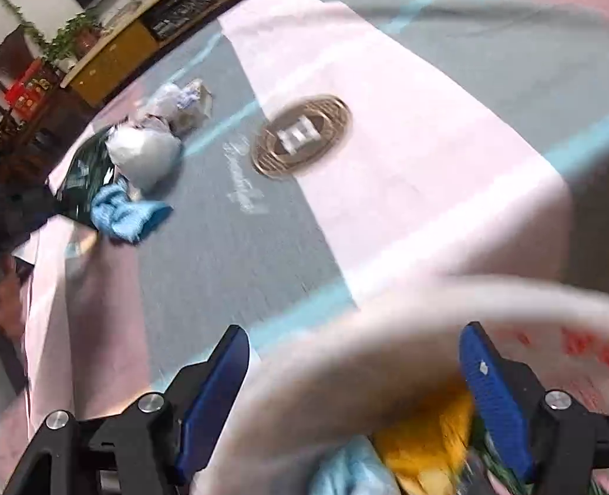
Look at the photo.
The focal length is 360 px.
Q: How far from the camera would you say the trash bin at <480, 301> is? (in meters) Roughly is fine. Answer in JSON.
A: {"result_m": 0.14}
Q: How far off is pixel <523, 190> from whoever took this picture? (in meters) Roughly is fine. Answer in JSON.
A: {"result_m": 0.16}
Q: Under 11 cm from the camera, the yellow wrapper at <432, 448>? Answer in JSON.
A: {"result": false}
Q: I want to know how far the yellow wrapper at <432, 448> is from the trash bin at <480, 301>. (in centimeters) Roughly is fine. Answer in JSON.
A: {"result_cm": 14}
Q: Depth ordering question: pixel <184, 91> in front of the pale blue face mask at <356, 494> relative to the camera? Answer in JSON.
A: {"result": false}
